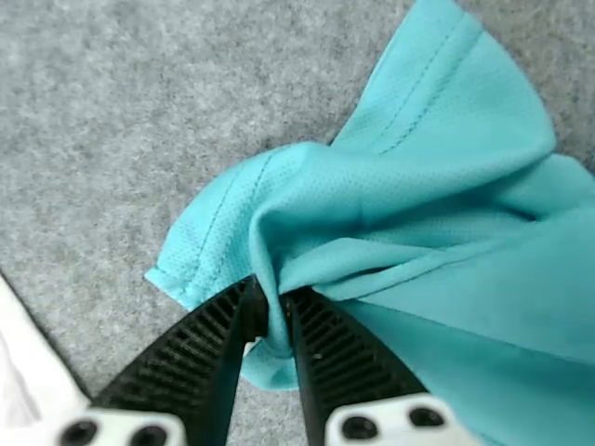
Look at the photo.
* **farther item, the spot at pixel column 196, row 311 vs the spot at pixel column 56, row 244:** the spot at pixel column 56, row 244
* **the spot at pixel column 558, row 107 observed depth:** 13.2 centimeters
* **the spot at pixel column 80, row 216 depth from viewpoint:** 15.4 centimeters
* **distance camera to the spot at pixel column 486, row 253:** 12.6 centimeters
* **depth reading for the spot at pixel column 432, row 368:** 13.2 centimeters
* **range to the spot at pixel column 182, row 173:** 14.8 centimeters
